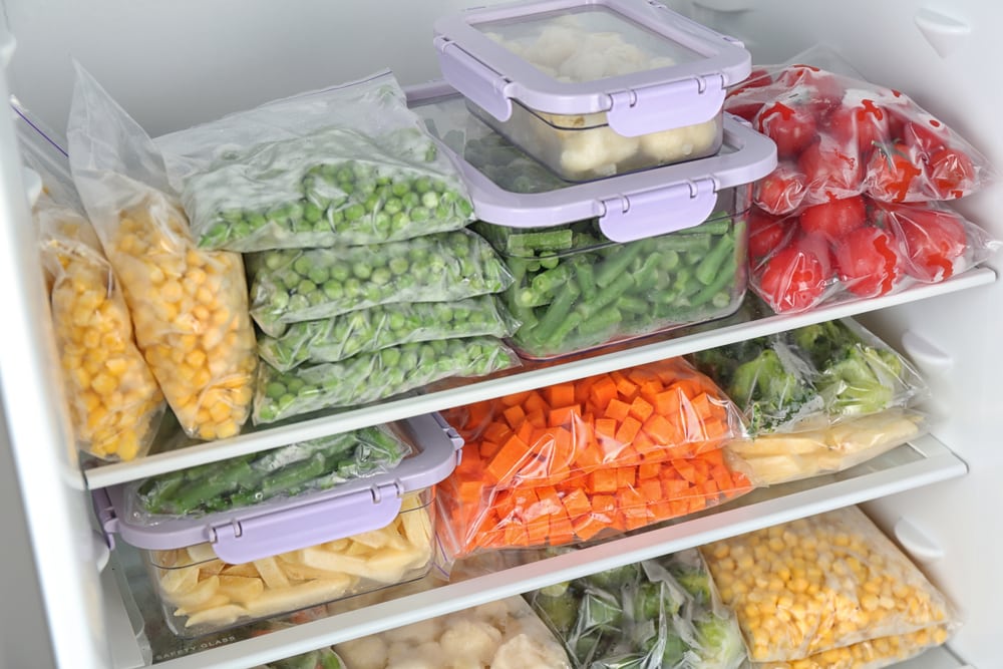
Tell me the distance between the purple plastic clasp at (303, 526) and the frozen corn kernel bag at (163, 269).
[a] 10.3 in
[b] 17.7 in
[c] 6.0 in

c

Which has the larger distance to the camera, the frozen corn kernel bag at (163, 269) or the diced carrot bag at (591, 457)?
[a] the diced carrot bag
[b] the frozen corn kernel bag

a

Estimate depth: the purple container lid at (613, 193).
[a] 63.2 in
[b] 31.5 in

b

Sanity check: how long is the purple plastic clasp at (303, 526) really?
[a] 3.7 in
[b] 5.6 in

a

